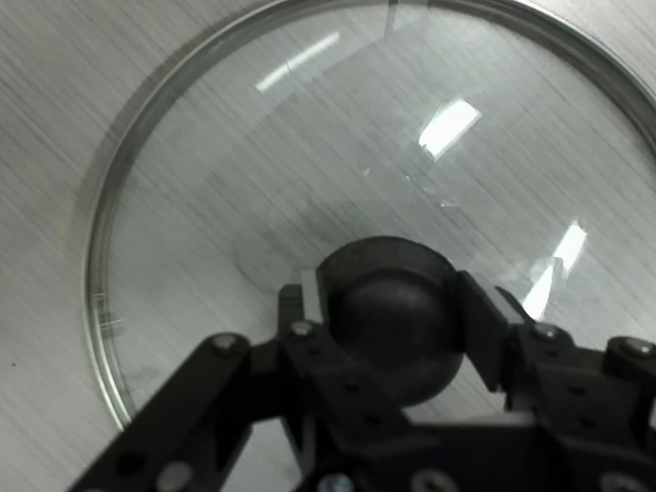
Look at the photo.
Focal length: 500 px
[INFO] the spot at [6, 298]/the dull knob seen at [394, 307] closer to camera: the dull knob seen at [394, 307]
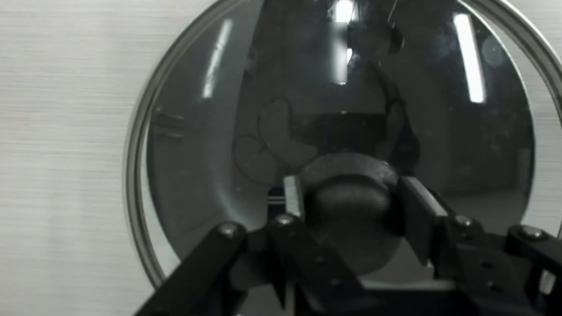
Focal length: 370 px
[INFO] the spot at [130, 12]/the lid seen at [340, 129] closer to camera: the lid seen at [340, 129]
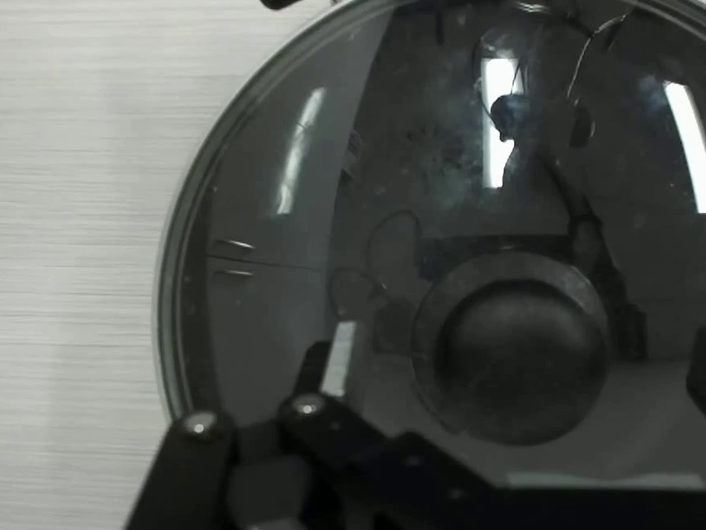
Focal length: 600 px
[INFO] the spot at [67, 492]/the black knob seen at [522, 361] closer to camera: the black knob seen at [522, 361]
